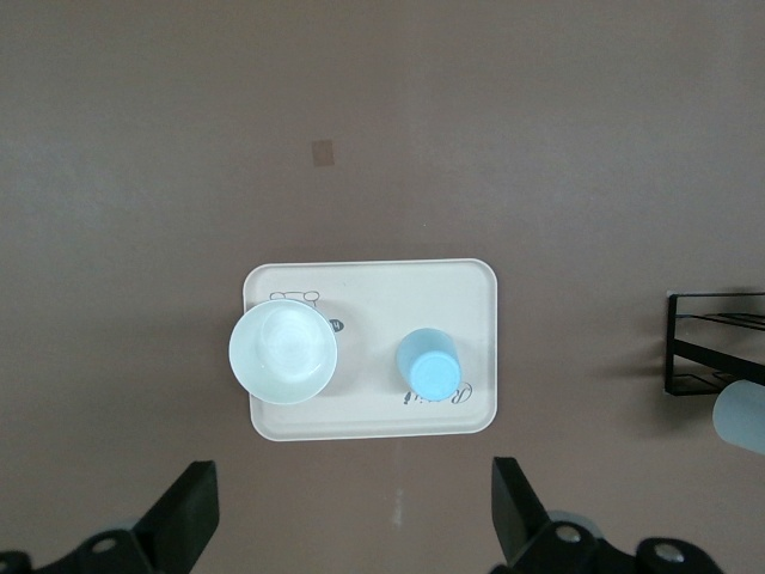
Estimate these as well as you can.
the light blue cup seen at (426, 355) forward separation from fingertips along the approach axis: 12.7 inches
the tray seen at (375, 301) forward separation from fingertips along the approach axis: 16.0 inches
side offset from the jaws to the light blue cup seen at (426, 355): Right: 2.0 inches
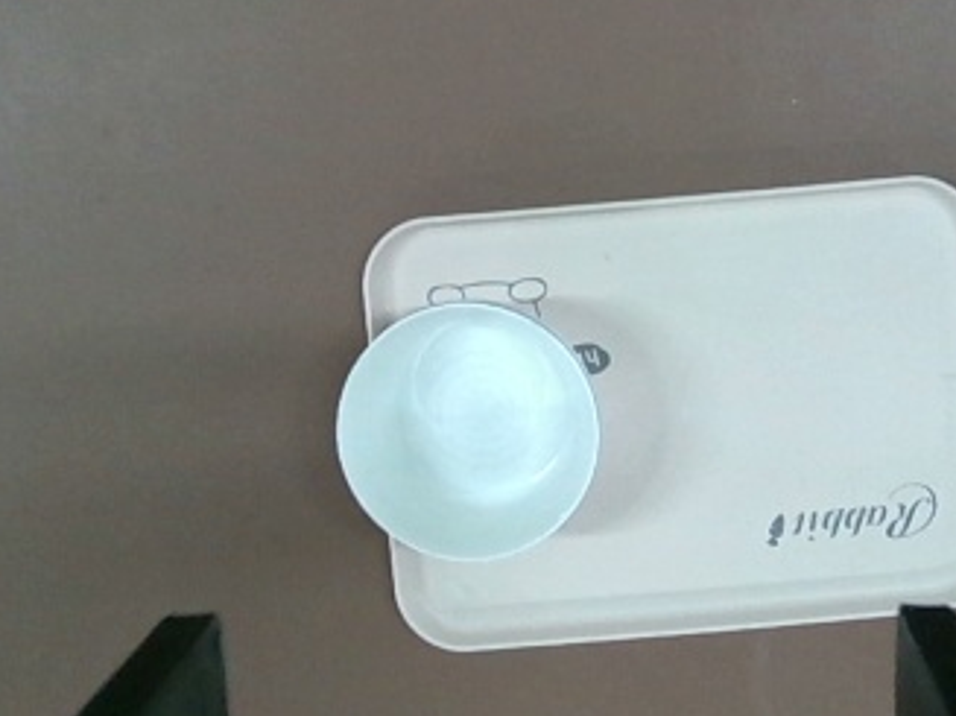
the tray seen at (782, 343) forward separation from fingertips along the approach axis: 15.8 inches
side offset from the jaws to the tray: Right: 3.2 inches
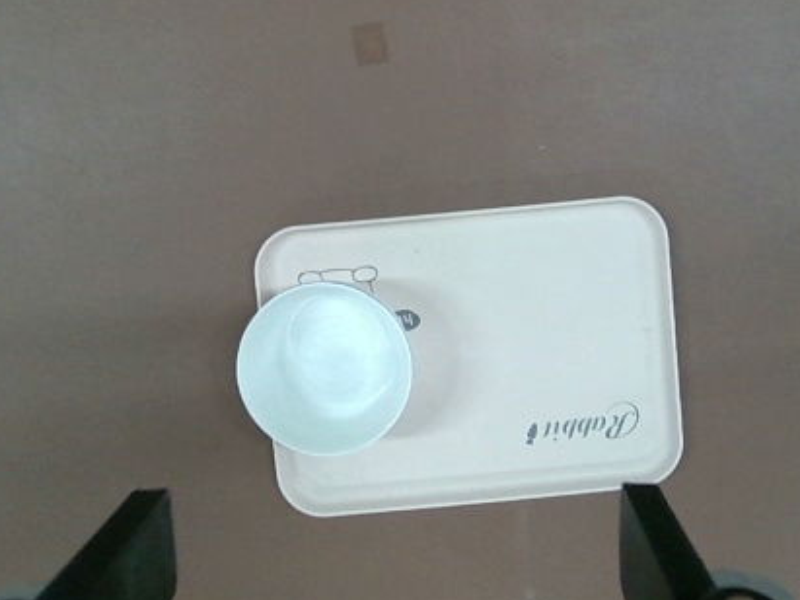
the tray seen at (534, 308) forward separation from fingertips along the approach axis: 15.7 inches
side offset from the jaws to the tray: Right: 2.9 inches
